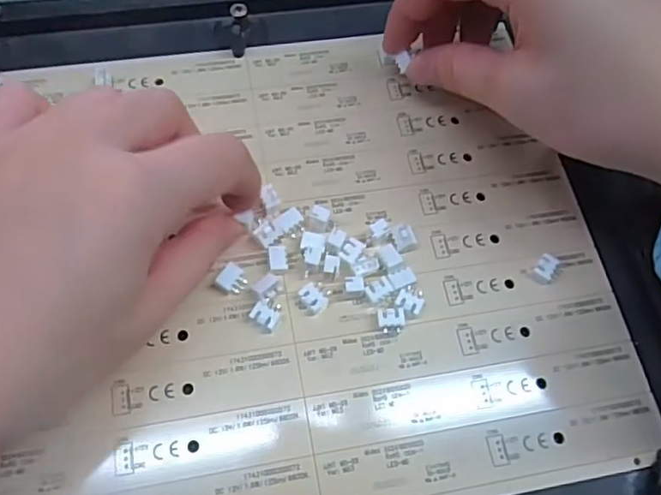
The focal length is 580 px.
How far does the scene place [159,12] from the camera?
0.270 m

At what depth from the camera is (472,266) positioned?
0.782 feet

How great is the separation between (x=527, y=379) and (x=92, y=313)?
6.28 inches

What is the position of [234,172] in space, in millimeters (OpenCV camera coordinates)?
(-32, -25, 191)

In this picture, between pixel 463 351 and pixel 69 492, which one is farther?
pixel 463 351

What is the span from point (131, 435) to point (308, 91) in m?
0.164

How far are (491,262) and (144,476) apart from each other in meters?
0.155

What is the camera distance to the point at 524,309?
23.3 centimetres

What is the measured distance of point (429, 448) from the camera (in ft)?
0.689

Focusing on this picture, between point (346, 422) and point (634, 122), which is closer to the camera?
point (634, 122)

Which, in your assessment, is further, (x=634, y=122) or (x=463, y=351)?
(x=463, y=351)

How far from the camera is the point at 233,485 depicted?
19.9 cm

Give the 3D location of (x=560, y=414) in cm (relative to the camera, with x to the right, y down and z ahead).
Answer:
(8.6, 6.2, 21.9)

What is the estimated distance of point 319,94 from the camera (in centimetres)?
26.6

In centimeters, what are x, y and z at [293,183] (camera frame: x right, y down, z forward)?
(-1.6, -2.7, 24.6)

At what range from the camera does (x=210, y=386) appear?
210 mm

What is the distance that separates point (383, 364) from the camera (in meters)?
0.220

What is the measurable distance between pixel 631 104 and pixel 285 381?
0.148m

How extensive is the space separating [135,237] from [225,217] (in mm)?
66

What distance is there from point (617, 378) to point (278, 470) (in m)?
0.134

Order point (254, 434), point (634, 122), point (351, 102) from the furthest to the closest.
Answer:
point (351, 102)
point (254, 434)
point (634, 122)

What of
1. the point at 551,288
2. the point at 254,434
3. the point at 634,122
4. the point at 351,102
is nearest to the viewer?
the point at 634,122

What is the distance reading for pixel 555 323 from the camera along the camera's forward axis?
0.762 feet
